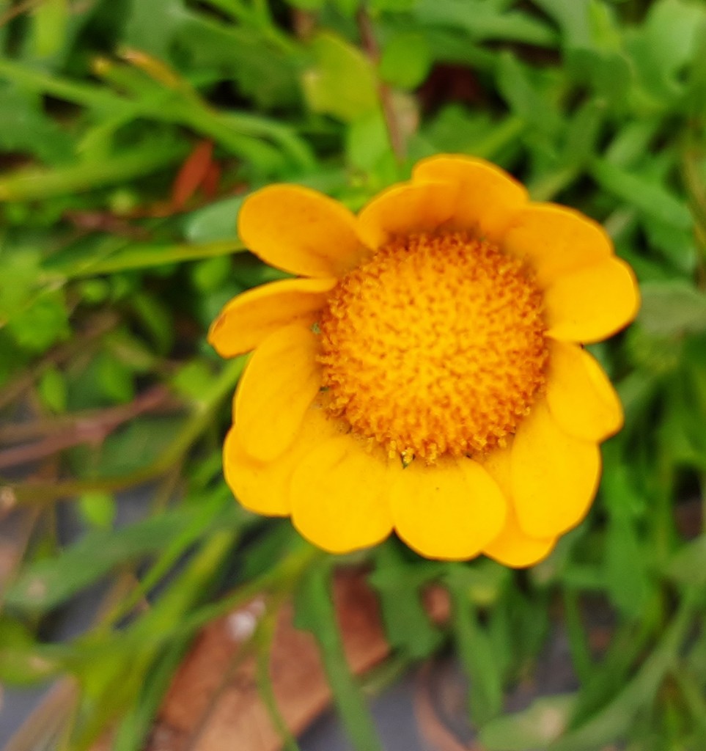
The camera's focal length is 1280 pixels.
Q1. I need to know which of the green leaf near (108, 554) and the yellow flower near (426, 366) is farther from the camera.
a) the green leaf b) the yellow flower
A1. a

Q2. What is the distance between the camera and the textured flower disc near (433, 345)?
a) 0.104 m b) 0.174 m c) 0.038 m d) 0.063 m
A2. a

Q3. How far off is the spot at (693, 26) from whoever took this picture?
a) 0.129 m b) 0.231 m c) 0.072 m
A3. a

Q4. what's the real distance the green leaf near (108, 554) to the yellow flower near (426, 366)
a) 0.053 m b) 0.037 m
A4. a

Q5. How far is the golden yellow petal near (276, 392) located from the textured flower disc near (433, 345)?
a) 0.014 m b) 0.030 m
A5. a

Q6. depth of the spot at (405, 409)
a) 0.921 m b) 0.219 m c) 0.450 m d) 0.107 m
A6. d

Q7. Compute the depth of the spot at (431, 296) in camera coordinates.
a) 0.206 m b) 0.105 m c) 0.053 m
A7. b

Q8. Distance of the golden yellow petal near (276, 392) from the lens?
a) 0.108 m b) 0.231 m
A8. a

